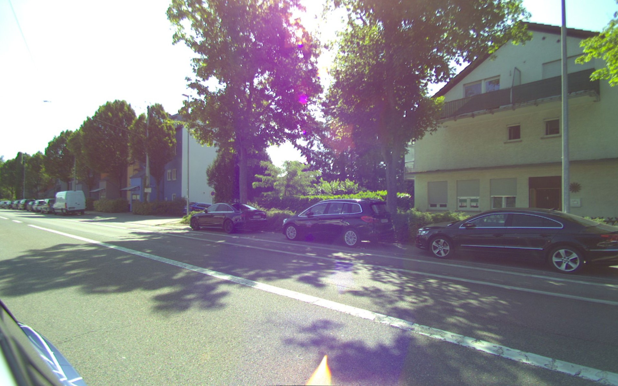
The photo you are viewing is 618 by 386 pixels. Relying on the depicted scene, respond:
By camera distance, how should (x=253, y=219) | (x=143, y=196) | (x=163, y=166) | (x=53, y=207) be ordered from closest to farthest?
(x=253, y=219) → (x=163, y=166) → (x=143, y=196) → (x=53, y=207)

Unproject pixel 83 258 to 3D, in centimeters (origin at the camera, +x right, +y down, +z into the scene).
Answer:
(-545, 160, 795)

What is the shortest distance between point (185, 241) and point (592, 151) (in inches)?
694

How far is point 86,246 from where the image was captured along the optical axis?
388 inches

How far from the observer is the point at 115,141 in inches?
1461

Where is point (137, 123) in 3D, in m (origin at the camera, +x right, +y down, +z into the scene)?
(-16.73, -6.70, 32.31)

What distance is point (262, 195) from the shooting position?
2399 centimetres

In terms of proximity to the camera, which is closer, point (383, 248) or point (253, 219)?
point (383, 248)

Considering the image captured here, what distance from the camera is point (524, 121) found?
53.0 ft

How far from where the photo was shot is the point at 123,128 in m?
38.5

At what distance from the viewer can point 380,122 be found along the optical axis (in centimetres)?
1312

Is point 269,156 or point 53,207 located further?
point 53,207

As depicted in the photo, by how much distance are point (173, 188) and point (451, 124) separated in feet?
94.9

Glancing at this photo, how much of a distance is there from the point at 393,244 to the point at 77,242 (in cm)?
1109

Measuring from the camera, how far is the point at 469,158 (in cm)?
1818

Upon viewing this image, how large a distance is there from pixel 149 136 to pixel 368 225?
90.8 feet

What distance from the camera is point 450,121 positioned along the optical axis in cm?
1801

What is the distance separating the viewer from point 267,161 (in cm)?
2696

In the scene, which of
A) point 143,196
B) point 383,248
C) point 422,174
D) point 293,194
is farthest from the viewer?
point 143,196

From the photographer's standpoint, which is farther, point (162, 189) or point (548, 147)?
point (162, 189)

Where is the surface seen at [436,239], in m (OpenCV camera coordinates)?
(3.72, 1.29, 9.02)

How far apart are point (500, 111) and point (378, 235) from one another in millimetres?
10665

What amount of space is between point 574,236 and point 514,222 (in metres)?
1.12
